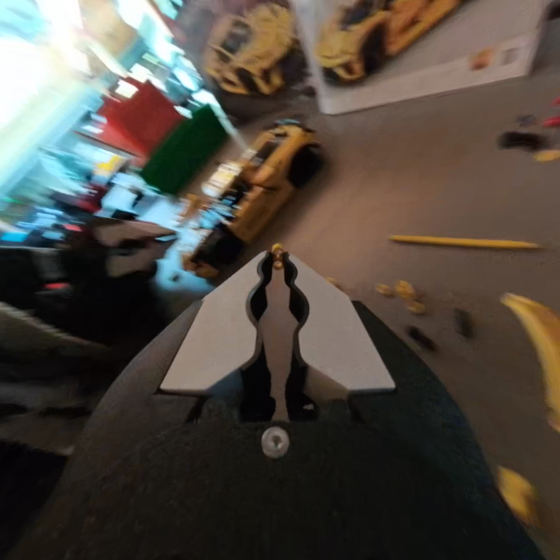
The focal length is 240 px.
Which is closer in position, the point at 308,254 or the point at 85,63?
the point at 308,254

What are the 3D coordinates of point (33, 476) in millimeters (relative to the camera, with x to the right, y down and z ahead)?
(-245, 196, 233)

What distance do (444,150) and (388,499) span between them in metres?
0.283

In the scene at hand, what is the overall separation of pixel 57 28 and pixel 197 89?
2.930 metres

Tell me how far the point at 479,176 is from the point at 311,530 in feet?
0.834

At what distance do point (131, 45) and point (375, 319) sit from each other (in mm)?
6870

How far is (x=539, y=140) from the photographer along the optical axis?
175mm

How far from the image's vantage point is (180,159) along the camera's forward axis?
67.0 centimetres

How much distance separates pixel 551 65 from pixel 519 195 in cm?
14.8

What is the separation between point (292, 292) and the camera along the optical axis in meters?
0.103

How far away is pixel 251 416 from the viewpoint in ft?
0.674

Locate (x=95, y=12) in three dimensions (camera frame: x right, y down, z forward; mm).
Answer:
(-3240, -4684, 4111)

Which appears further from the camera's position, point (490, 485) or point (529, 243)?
point (529, 243)

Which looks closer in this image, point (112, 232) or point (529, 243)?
point (529, 243)

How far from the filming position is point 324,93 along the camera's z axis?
381mm

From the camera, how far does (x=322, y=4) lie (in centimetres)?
29.5

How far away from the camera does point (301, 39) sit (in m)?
0.426

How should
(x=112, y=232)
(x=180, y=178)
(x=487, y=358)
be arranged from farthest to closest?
(x=180, y=178)
(x=112, y=232)
(x=487, y=358)

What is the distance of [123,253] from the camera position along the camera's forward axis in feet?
0.986

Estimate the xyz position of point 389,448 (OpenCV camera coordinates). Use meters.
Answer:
(0.022, 0.035, 0.049)

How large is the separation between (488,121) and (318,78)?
266 millimetres

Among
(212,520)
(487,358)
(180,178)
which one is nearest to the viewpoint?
(212,520)

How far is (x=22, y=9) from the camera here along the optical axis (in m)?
3.779
